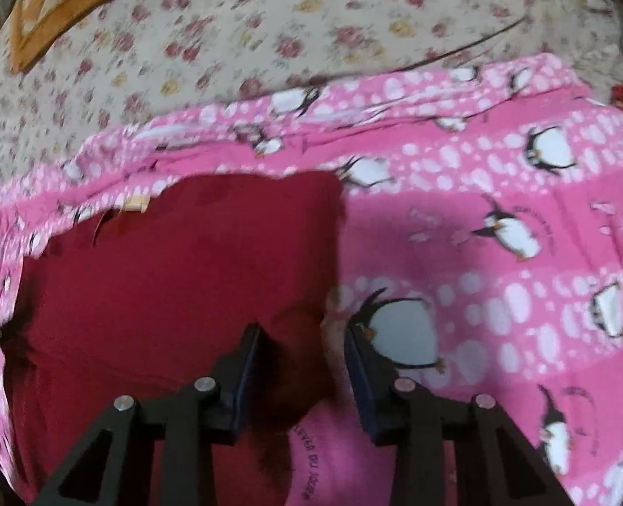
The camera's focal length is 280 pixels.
Input: Do you see a red garment anywhere?
Output: yes
